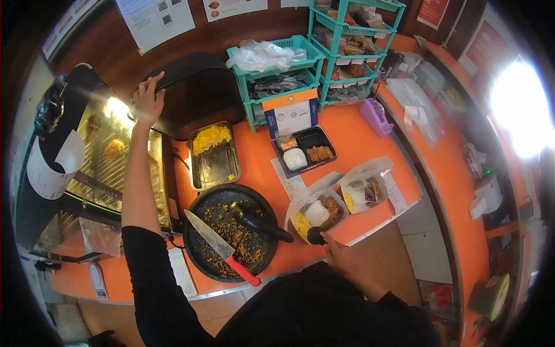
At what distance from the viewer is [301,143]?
0.725 m

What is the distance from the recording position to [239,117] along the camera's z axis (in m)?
0.796

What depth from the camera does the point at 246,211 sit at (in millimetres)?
619

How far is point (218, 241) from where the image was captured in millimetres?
552

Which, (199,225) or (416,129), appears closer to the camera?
(199,225)

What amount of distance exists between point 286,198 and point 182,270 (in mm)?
508

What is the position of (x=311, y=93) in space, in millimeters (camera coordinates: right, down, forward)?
(120, -336, 629)

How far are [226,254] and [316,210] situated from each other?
0.342 metres

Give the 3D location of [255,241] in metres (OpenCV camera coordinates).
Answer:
(-0.086, 0.210, 0.579)

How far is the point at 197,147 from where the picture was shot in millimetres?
719

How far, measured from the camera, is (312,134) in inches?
29.45

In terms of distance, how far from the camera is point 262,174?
70.3 centimetres

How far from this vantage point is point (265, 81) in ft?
1.900

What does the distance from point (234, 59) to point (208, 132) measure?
1.228 feet

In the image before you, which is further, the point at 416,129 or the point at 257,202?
the point at 416,129

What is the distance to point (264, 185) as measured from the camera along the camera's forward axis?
2.206 feet

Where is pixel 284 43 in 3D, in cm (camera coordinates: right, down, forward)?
(1.6, -51.6, 52.9)

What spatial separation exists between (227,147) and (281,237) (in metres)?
0.452

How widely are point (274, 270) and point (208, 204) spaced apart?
339mm

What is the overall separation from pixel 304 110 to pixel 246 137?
0.291 metres

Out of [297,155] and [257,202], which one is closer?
[257,202]
